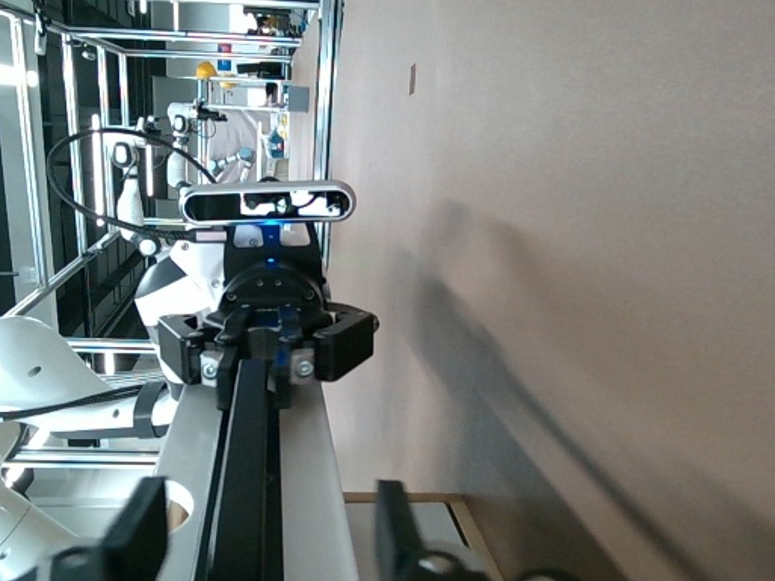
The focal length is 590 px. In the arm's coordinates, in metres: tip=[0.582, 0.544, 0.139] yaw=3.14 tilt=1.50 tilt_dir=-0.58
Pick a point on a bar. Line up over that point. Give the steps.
Bar: pixel (254, 519)
Where the gripper would land: (744, 502)
Error right in the picture ≈ -0.024 m
Error up in the picture ≈ -0.001 m
Picture right, in the arm's axes = (cos(yaw), sin(yaw)) = (cos(3.14), sin(3.14)) = (-1.000, 0.002)
Picture up, in the arm's axes = (-sin(yaw), cos(yaw)) = (-0.002, -1.000)
Move = error right × picture right + error up × picture up = -0.024 × (-1.000, 0.002) + (-0.001) × (-0.002, -1.000) = (0.024, 0.001) m
New position = tip + move = (0.582, 0.544) + (0.024, 0.001) = (0.606, 0.545) m
Distance to move = √(0.024² + 0.001²) = 0.024 m
Already lined up (within 0.02 m)? 0.024 ≥ 0.02, so no
